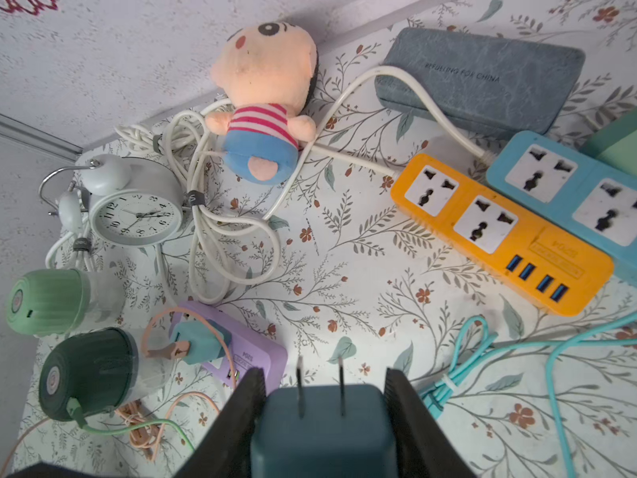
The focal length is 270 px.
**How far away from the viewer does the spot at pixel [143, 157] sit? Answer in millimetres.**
Depth: 492mm.

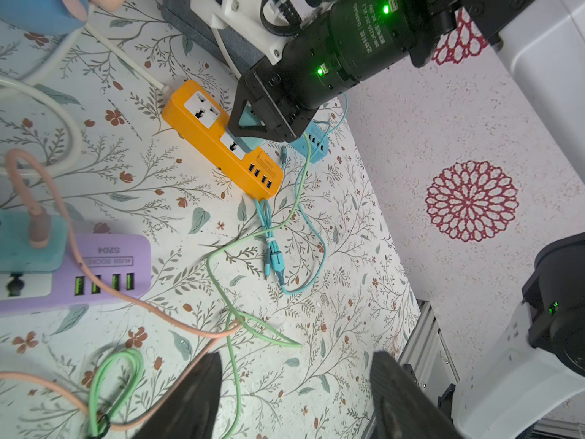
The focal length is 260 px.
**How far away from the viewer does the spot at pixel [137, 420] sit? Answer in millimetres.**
Depth: 211mm.

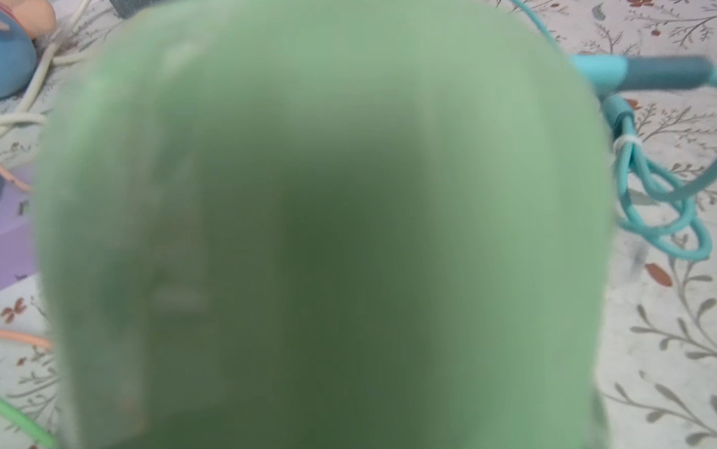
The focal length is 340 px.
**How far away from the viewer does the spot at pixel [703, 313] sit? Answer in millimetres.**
Depth: 143mm.

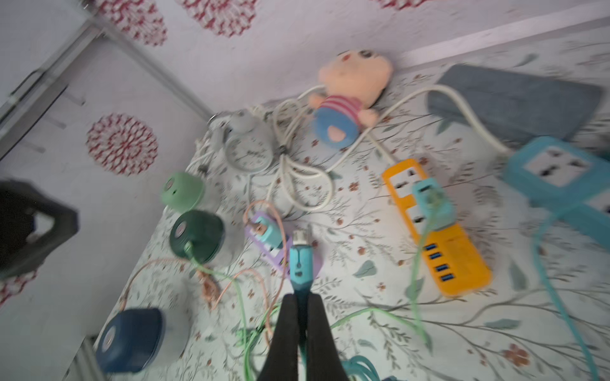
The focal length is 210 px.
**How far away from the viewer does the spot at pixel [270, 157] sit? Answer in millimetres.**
Depth: 464mm.

